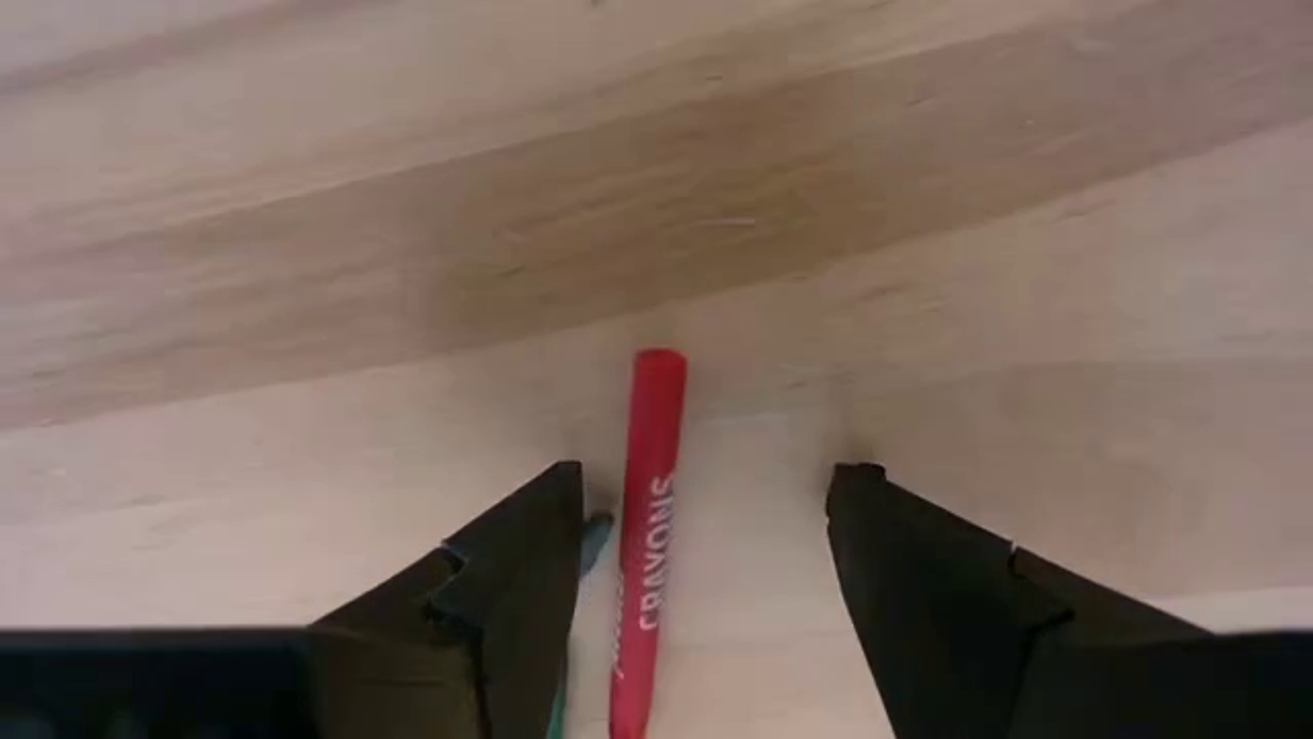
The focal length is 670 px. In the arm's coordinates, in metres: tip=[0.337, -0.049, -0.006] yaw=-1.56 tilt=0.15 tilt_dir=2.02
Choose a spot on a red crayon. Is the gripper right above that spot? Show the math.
Red crayon: at (651, 534)
Going straight down, the gripper lands at: (714, 487)
Error right in the image ≈ -0.010 m
Error up in the image ≈ -0.007 m
Image right, in the arm's axes = (cos(yaw), sin(yaw)) = (cos(-1.56), sin(-1.56)) = (0.011, -1.000)
Image up, in the arm's axes = (-sin(yaw), cos(yaw)) = (1.000, 0.011)
Move = error right · image right + error up · image up = -0.010 · (0.011, -1.000) + (-0.007) · (1.000, 0.011) = (-0.007, 0.010) m
Target = tip + move = (0.337, -0.049) + (-0.007, 0.010) = (0.330, -0.039) m
Distance to move = √((-0.007)² + 0.010²) = 0.012 m
Lined up (within 0.02 m)? 0.012 < 0.02, so yes
